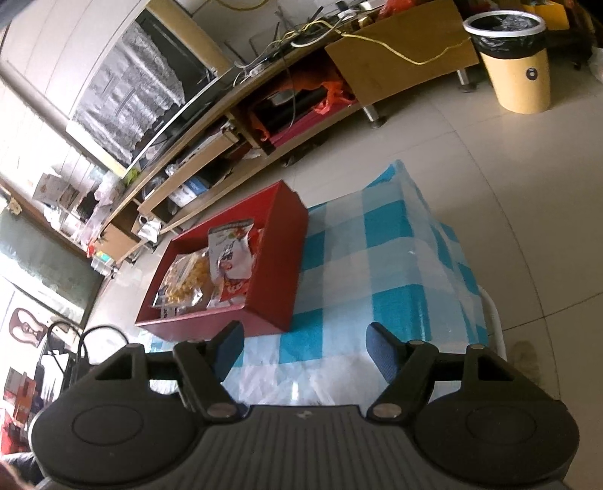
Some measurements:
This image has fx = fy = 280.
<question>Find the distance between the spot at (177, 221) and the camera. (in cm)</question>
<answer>roughly 126.8 centimeters</answer>
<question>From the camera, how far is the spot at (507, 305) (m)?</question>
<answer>roughly 0.399 meters</answer>
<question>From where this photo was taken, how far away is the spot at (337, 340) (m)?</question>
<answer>roughly 0.264 meters</answer>
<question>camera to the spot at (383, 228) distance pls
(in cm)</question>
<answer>roughly 30.5 centimeters</answer>
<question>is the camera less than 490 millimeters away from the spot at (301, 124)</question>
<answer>no</answer>
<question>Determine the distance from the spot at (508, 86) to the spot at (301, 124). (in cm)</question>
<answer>roughly 70.2 centimeters</answer>
